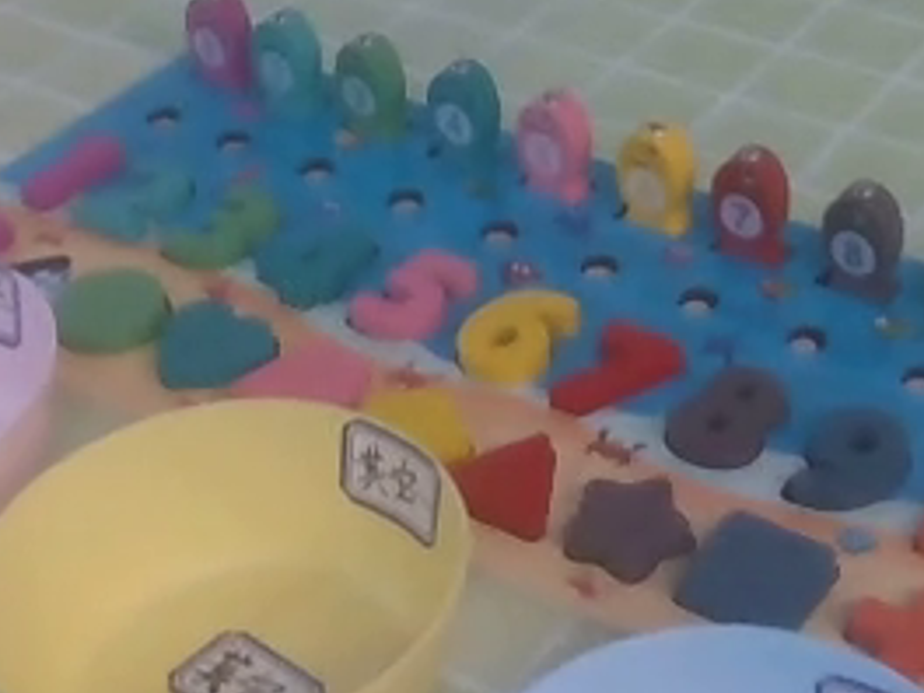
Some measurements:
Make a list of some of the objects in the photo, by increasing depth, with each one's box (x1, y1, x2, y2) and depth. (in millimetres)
1. dark blue square block: [676, 511, 840, 630], 554 mm
2. red triangle block: [448, 434, 556, 542], 585 mm
3. small red block: [550, 322, 686, 416], 630 mm
4. green oval block: [56, 270, 172, 354], 667 mm

